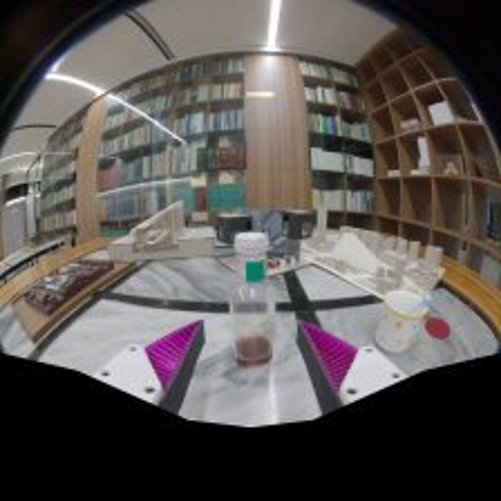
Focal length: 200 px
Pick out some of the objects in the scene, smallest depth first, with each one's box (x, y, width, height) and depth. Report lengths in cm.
- white polka dot cup: [376, 291, 53, 62], 23.7 cm
- clear glass bottle: [228, 233, 47, 134], 23.9 cm
- white architectural model: [302, 226, 143, 71], 65.6 cm
- white architectural model: [107, 201, 108, 61], 81.6 cm
- wooden bookshelf: [300, 58, 85, 170], 181.2 cm
- wooden bookshelf: [96, 54, 150, 179], 198.7 cm

